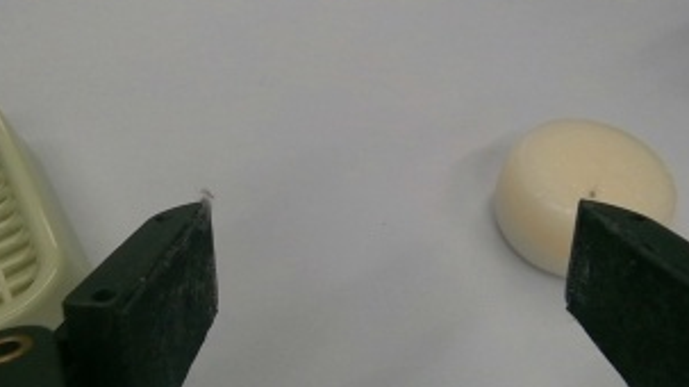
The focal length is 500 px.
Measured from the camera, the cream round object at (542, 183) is 19 centimeters away.
